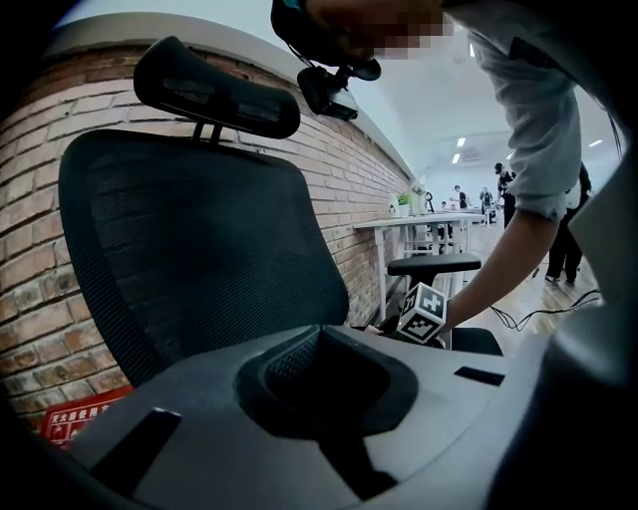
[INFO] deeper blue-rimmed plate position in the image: Not found
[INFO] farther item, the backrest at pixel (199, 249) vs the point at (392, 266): The point at (392, 266)
